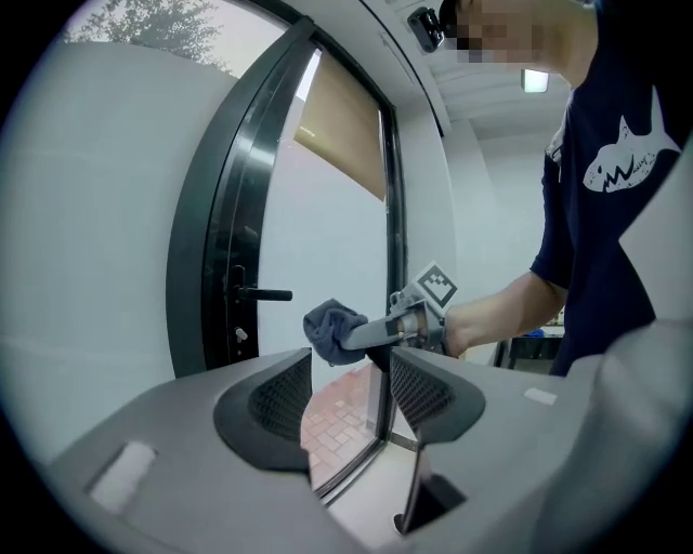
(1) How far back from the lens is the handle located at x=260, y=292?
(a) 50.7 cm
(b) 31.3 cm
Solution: (b) 31.3 cm
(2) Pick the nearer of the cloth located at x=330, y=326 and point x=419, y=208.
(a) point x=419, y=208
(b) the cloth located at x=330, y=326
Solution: (b) the cloth located at x=330, y=326
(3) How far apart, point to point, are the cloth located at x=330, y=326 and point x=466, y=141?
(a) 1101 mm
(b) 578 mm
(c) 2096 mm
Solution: (c) 2096 mm
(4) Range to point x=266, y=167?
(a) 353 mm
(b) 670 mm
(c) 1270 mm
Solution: (a) 353 mm
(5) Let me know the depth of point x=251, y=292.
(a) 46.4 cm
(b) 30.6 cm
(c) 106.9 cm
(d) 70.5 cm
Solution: (b) 30.6 cm
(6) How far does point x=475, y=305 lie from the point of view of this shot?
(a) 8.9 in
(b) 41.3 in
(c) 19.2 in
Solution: (a) 8.9 in
